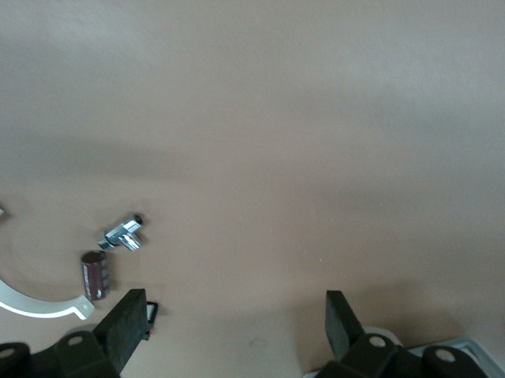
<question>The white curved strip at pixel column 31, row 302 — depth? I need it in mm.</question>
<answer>427 mm</answer>
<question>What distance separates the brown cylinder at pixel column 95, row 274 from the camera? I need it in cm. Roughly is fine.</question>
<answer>39 cm</answer>
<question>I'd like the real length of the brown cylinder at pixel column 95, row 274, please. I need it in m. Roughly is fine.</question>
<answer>0.07 m</answer>
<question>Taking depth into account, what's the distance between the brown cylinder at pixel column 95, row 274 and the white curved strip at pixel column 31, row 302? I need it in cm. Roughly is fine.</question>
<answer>13 cm</answer>
